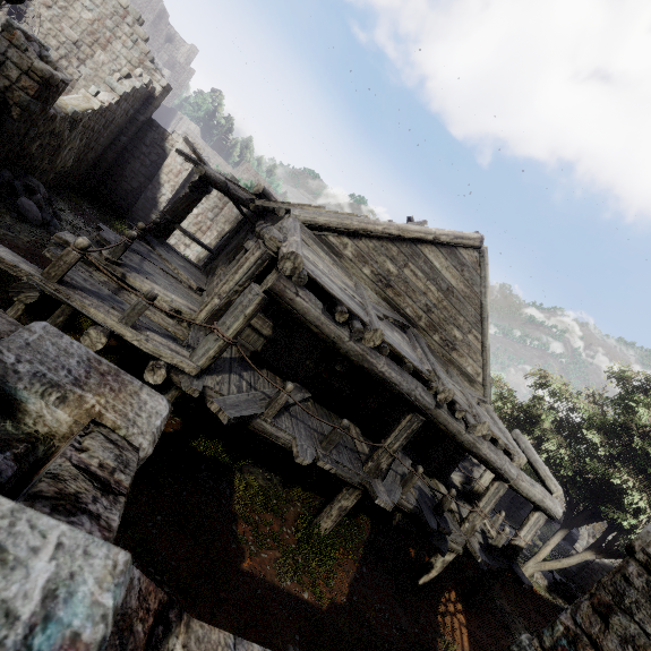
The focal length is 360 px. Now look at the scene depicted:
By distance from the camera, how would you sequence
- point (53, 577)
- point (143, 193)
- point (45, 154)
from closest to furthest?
1. point (53, 577)
2. point (45, 154)
3. point (143, 193)

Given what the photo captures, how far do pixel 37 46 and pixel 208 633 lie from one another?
16465mm

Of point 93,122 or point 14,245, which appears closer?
point 14,245

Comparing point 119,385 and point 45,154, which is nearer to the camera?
point 119,385

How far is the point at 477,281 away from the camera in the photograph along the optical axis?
33.2ft

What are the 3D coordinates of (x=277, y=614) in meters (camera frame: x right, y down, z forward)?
(-0.80, 4.89, 5.95)

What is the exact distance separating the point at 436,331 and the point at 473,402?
2.22m

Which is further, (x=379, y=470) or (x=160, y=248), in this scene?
(x=160, y=248)

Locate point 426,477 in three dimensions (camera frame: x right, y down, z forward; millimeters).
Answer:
(3275, 4920, 11469)

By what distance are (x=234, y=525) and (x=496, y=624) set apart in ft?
32.3

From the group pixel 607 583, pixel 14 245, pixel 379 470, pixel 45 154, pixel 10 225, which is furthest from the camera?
pixel 45 154

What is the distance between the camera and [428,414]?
8.19m

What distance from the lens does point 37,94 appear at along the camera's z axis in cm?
1142

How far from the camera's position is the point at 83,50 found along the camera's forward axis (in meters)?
18.9

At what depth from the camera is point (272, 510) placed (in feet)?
26.9

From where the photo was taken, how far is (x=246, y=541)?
22.5 ft

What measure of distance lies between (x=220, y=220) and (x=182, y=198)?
13.5 metres

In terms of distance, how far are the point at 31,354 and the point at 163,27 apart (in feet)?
301

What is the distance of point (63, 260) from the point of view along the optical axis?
5.29m

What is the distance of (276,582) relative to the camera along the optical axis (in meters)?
6.52

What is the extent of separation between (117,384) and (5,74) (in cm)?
1468

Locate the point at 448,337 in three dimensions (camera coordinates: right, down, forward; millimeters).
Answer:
(3634, 380, 10552)

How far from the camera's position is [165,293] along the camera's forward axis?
311 inches
